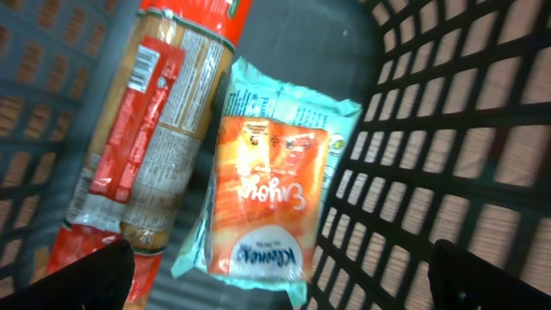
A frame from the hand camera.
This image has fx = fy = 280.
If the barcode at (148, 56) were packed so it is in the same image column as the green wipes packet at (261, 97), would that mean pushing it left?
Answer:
no
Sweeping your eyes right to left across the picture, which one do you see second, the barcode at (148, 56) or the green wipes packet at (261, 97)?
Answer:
the barcode
